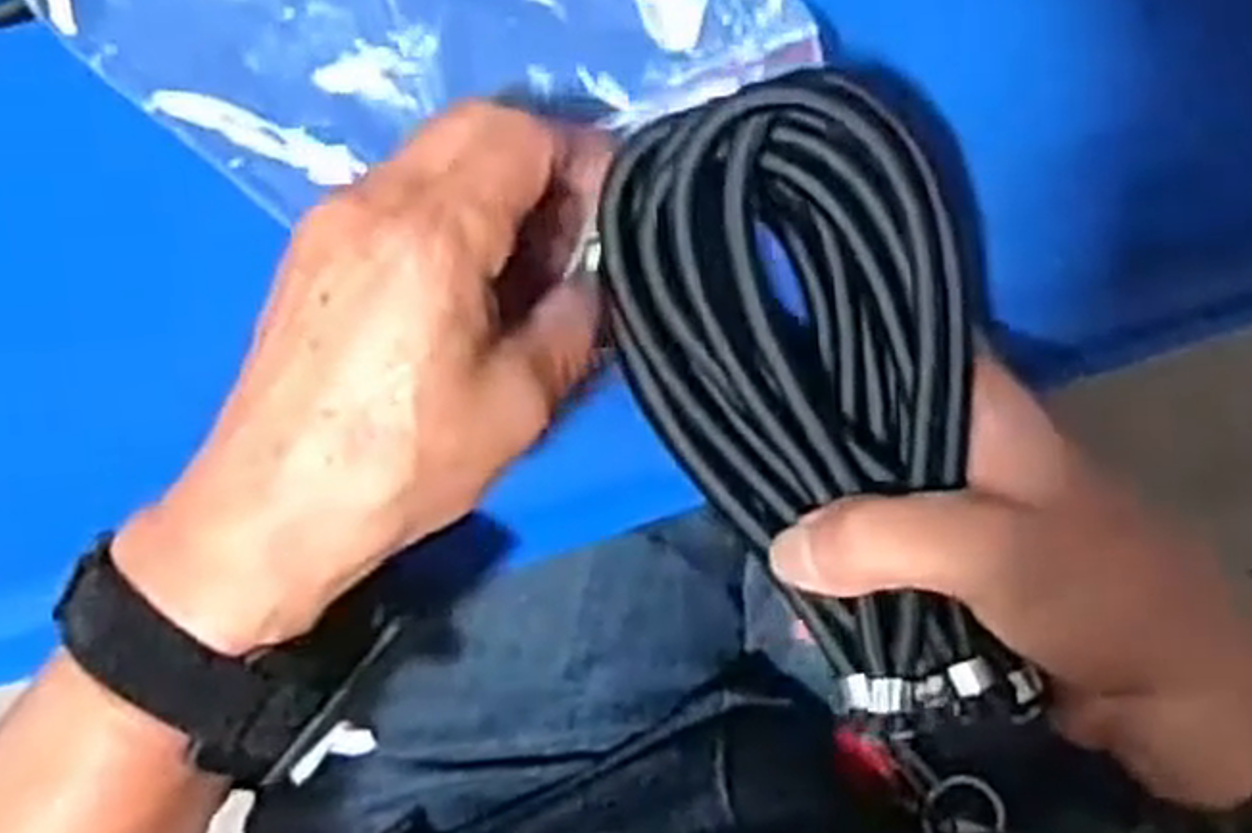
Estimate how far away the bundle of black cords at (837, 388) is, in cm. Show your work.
Edge pixels: (800, 70), (908, 730)
Actual size: about 17.5 cm
Size in pixels = sqrt((908 - 800)^2 + (730 - 70)^2) = 669 px
Focal length: about 1450 px
Distance from the camera = focal length * actual size / size in pixels = 1450 * 17.5 / 669 = 37.9 cm
